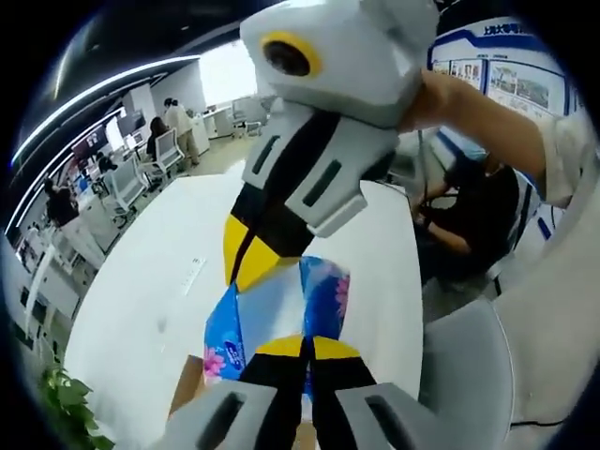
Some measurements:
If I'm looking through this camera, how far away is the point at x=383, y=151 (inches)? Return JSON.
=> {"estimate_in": 3.1}
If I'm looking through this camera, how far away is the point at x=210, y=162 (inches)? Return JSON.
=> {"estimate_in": 112.4}
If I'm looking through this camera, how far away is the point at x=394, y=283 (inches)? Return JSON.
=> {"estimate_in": 16.7}
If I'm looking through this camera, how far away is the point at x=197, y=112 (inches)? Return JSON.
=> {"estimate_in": 122.0}
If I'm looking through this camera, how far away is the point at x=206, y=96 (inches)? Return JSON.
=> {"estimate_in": 122.7}
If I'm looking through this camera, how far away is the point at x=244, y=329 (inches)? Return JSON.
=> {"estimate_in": 4.6}
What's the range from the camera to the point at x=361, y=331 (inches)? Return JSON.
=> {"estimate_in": 14.1}
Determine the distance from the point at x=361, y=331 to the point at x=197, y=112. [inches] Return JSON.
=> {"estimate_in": 189.9}
